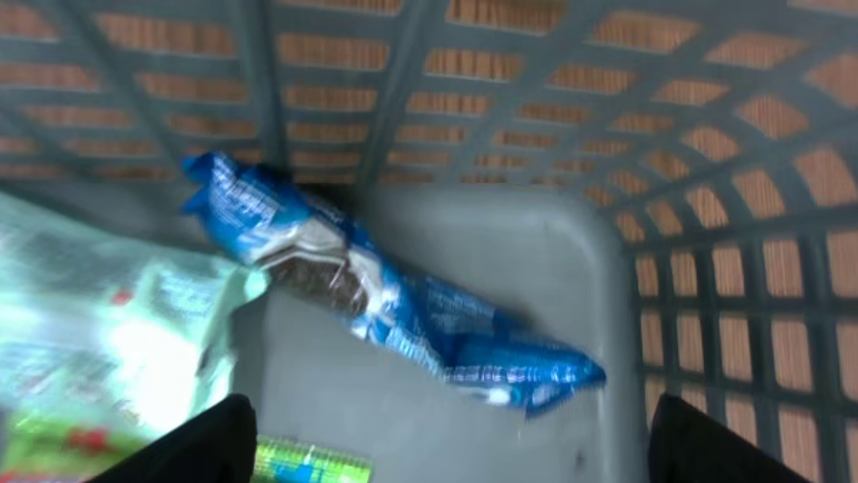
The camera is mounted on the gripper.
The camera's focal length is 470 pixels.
- Panning which way, right or left, would carry the snack pouch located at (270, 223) out of view before it ever reaches the centre?
- Right
- Discarding the one that sits higher in the picture, which of the snack pouch or the pale green packet located at (112, 305) is kept?
- The pale green packet
- If the pale green packet located at (112, 305) were turned to face the snack pouch, would it be facing to the left or right in the photo?
- Right
